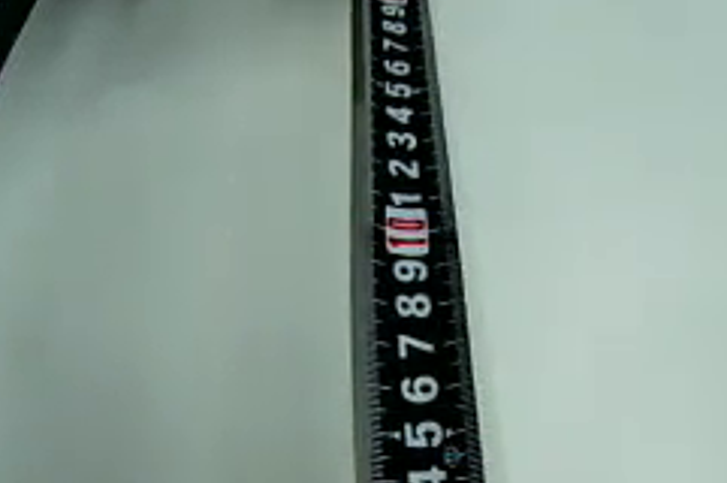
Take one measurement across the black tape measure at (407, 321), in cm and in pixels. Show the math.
Physical size ≈ 2.2 cm
Edges: (360, 326), (466, 316)
Size in pixels = √((466 − 360)² + (326 − 316)²) = 106 px
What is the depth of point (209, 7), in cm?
20.7
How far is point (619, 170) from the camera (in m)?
0.17
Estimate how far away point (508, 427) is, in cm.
14.5
